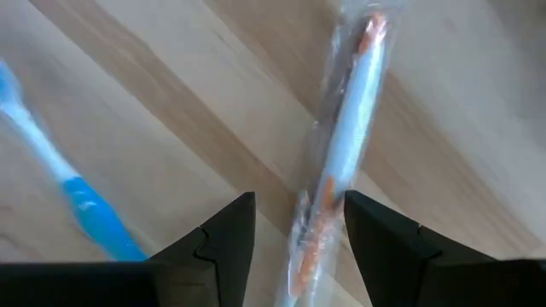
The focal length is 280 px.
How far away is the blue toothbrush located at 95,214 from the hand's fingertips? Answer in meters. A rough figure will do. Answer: roughly 0.09 meters
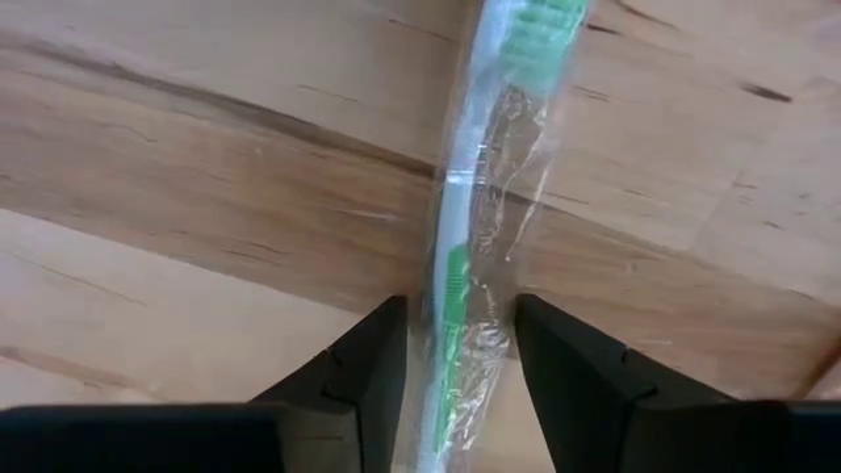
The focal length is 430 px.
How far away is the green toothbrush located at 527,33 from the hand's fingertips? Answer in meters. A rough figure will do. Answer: roughly 0.06 meters
